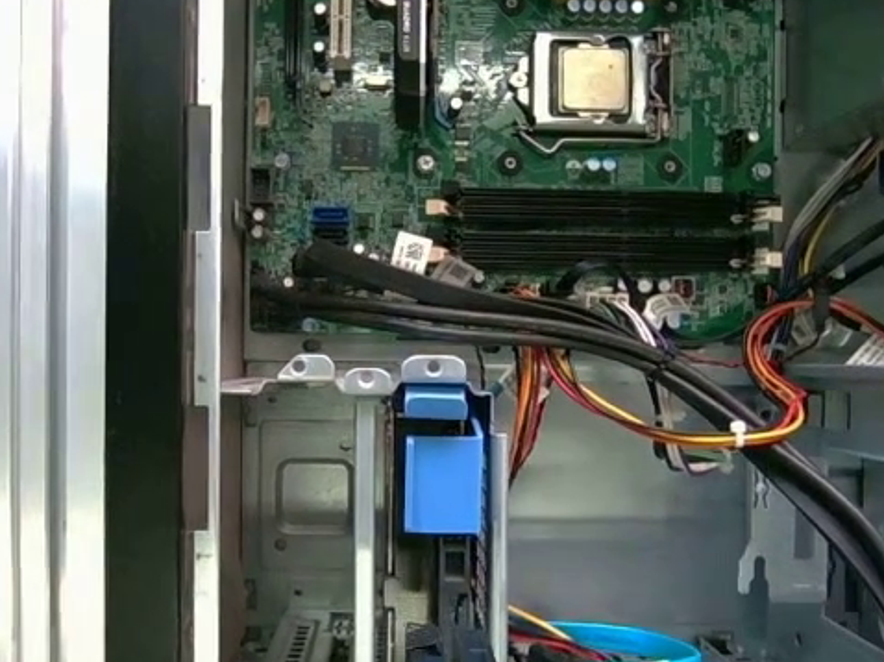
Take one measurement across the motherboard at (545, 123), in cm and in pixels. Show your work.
Physical span: about 24.2 cm
Edges: (252, 117), (774, 128)
Span in pixels = sqrt((774 - 252)^2 + (128 - 117)^2) = 522 px
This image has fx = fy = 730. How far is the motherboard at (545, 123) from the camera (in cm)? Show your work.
Depth = focal length * physical span / span in pixels = 730 * 24.2 / 522 = 33.8 cm
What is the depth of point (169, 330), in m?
0.179
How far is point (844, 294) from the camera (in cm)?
35.1
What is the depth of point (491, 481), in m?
0.208
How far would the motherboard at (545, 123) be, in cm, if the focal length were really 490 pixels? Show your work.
Depth = focal length * physical span / span in pixels = 490 * 24.2 / 522 = 22.7 cm
